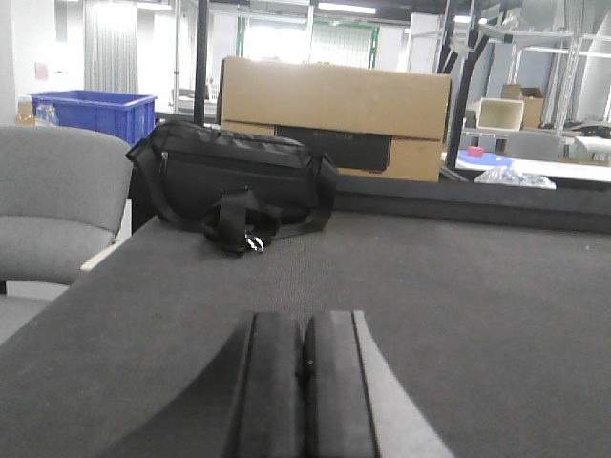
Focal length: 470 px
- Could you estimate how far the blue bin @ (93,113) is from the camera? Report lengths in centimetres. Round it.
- The camera sees the blue bin @ (93,113) at a depth of 147 centimetres.
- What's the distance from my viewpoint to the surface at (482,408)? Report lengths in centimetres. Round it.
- Seen from the camera, the surface at (482,408) lies at a depth of 38 centimetres.
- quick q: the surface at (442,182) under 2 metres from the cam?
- yes
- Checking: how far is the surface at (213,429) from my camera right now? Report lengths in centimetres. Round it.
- The depth of the surface at (213,429) is 7 centimetres.
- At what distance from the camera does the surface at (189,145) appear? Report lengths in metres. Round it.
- The surface at (189,145) sits 0.80 metres from the camera.
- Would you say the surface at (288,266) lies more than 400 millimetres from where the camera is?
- yes
